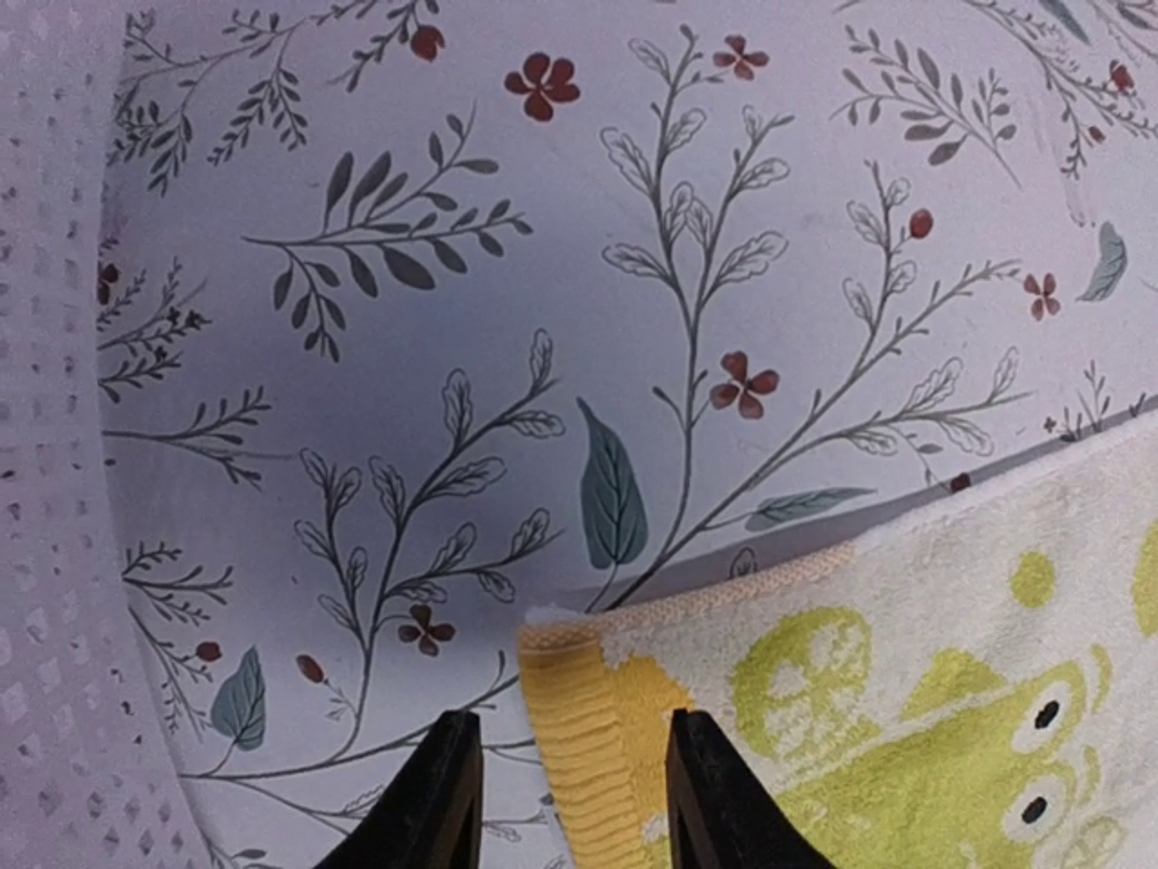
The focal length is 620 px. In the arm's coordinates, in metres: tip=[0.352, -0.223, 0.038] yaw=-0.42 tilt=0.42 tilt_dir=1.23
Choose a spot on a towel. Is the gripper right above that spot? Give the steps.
Towel: at (934, 687)
Where the gripper would land: (580, 670)
Error right in the picture: about 0.087 m
Error up in the picture: about -0.014 m
Picture right, in the arm's axes = (cos(yaw), sin(yaw)) = (cos(-0.42), sin(-0.42)) = (0.913, -0.408)
Picture up, in the arm's axes = (-sin(yaw), cos(yaw)) = (0.408, 0.913)
Move = error right * picture right + error up * picture up = 0.087 * (0.913, -0.408) + (-0.014) * (0.408, 0.913) = (0.074, -0.048) m
Target = tip + move = (0.352, -0.223) + (0.074, -0.048) = (0.426, -0.271) m
Distance to move = sqrt(0.074^2 + (-0.048)^2) = 0.088 m
Lined up (within 0.02 m)? 0.088 >= 0.02, so no
